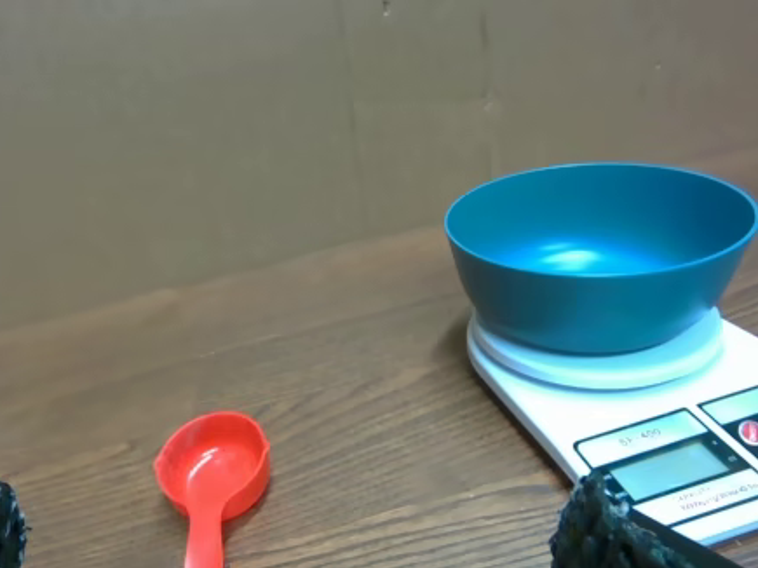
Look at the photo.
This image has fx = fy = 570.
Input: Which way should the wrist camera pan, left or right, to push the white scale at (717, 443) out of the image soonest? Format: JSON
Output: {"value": "left"}
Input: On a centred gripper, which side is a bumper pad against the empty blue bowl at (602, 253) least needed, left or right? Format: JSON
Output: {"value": "left"}
